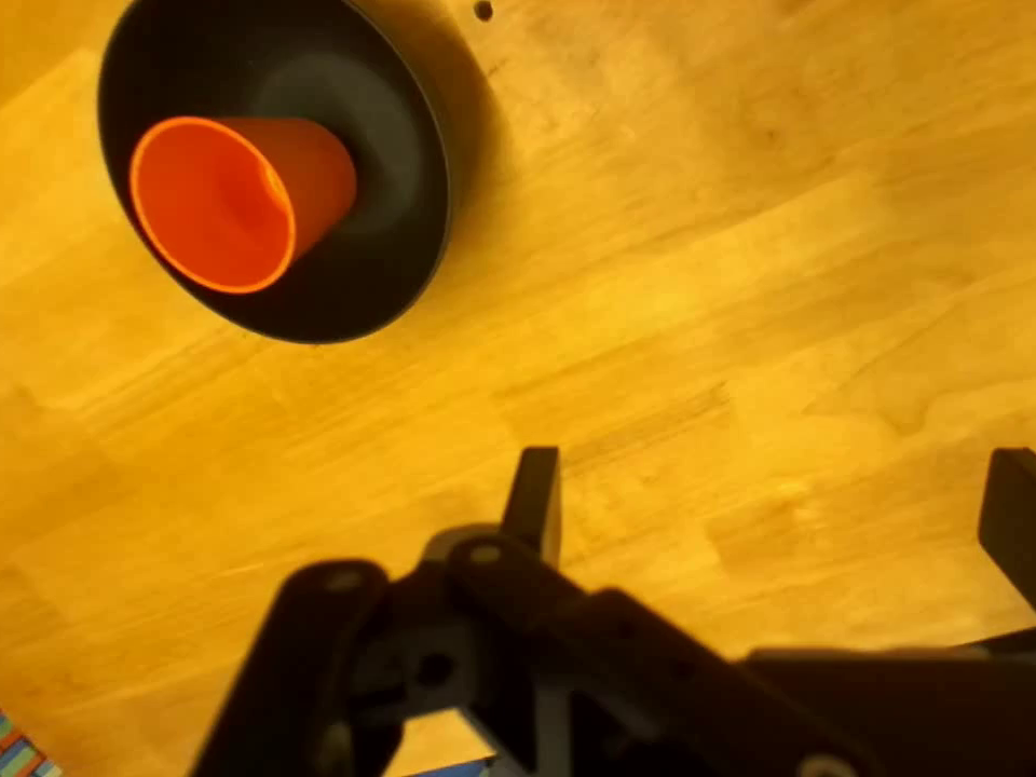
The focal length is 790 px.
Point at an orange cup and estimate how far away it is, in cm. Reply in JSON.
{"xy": [244, 181], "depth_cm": 42.0}
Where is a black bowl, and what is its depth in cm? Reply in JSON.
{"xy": [210, 57], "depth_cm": 38.7}
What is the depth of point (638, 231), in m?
0.419
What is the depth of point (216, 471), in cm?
53.8
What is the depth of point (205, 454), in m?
0.534
